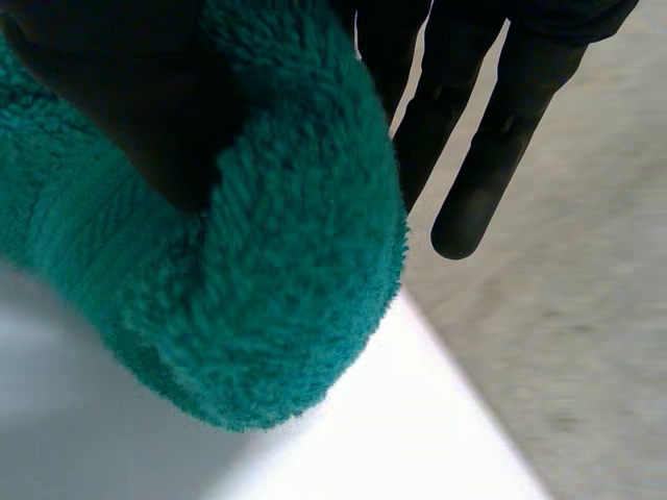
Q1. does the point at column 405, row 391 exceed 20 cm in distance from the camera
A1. yes

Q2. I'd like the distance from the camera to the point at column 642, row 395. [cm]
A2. 48.9 cm

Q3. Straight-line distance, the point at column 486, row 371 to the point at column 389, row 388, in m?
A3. 0.303 m

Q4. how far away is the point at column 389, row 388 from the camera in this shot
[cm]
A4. 34.0 cm

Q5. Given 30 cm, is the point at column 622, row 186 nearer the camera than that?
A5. no

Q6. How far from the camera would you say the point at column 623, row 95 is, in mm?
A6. 567 mm

